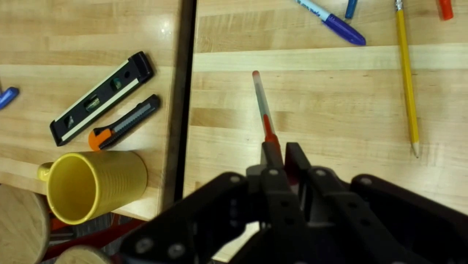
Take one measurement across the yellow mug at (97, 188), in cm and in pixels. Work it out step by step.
Actual span ~ 8.3 cm
Opposite edges: (83, 151), (107, 212)
Span in the image = sqrt((107 - 83)**2 + (212 - 151)**2) = 66 px
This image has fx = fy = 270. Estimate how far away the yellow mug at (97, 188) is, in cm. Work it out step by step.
Depth = focal length * actual span / span in the image = 270 * 8.3 / 66 = 34.0 cm
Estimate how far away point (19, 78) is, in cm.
52.1
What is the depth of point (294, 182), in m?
0.148
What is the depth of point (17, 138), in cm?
52.0
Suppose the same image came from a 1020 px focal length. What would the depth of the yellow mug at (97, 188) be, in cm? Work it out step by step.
Depth = focal length * actual span / span in the image = 1020 * 8.3 / 66 = 128.3 cm
